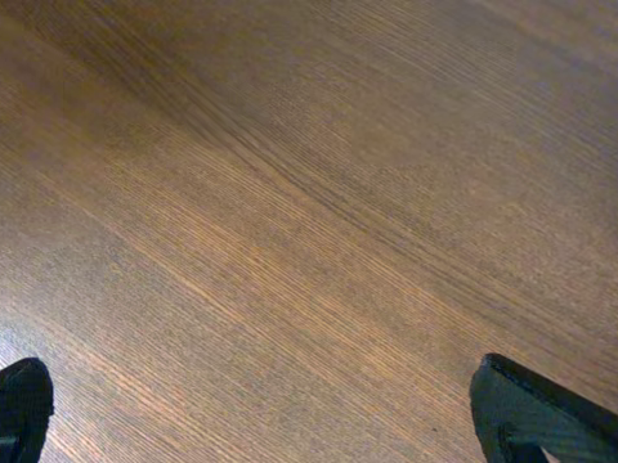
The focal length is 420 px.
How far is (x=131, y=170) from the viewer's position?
0.308 m

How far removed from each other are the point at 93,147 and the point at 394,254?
0.244m

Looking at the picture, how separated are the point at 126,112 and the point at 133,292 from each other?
148 mm

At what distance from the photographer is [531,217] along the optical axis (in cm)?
34.3

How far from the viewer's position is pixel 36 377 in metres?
0.081

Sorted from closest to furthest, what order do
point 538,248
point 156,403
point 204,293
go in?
point 156,403 → point 204,293 → point 538,248

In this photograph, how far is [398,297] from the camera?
0.306 metres

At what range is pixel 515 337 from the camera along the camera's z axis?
309mm

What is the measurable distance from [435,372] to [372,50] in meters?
0.273

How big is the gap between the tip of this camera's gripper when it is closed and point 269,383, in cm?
19.1

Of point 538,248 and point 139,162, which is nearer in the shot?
point 139,162

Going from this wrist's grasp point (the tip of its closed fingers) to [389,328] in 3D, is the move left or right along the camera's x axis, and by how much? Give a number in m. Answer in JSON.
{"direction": "right", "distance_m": 0.065}

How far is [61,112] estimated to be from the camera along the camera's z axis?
0.316 meters

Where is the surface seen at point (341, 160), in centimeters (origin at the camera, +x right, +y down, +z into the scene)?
(2.5, -5.7, 33.7)

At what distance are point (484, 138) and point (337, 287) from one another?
0.183m

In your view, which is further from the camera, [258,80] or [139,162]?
[258,80]

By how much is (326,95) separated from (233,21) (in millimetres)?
111

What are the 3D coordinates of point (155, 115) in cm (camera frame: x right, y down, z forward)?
(-12.4, -9.4, 32.7)

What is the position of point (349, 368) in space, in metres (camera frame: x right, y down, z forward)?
(0.027, 0.092, 0.284)

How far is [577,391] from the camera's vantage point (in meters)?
0.303

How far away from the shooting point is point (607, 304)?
32.8 centimetres

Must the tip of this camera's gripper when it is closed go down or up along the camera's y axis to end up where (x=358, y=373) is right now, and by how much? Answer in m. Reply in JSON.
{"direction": "down", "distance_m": 0.062}

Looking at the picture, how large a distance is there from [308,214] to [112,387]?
7.08 inches

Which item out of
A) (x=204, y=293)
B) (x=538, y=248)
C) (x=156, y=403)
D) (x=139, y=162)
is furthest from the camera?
(x=538, y=248)

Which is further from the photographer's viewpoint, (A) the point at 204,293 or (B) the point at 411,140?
(B) the point at 411,140

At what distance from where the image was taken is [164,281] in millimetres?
285

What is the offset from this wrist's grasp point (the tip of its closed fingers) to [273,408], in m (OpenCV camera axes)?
(-0.013, 0.081, 0.174)
